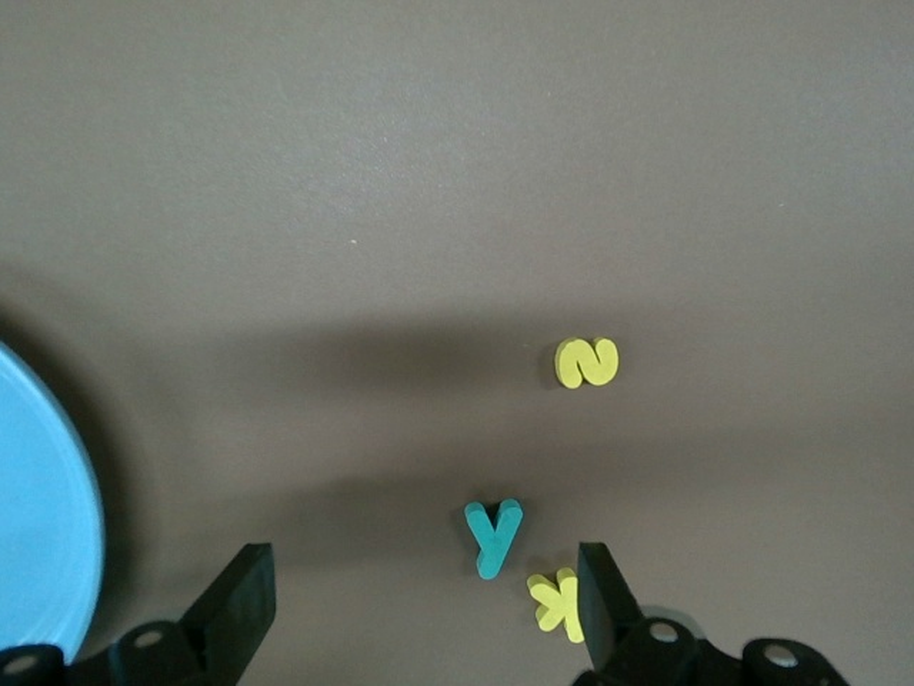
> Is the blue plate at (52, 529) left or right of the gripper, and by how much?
left 0.145m
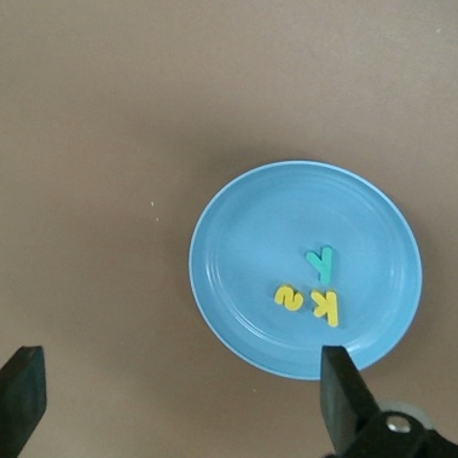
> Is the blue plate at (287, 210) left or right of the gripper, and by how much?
right 0.074m
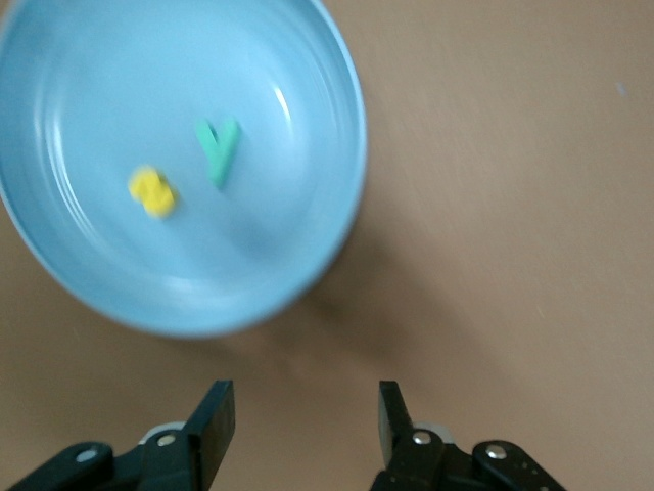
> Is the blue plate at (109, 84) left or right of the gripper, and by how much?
left 0.110m
